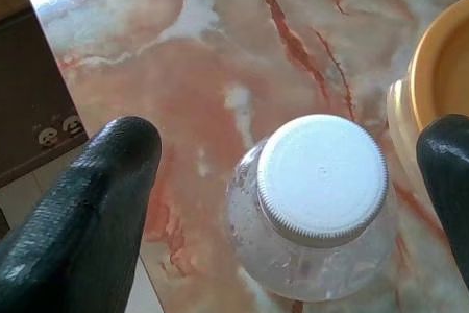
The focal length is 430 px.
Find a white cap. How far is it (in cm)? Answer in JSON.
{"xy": [322, 179], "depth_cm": 9.5}
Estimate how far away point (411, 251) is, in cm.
21.0
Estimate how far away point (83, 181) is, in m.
0.070
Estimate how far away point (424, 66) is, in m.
0.186
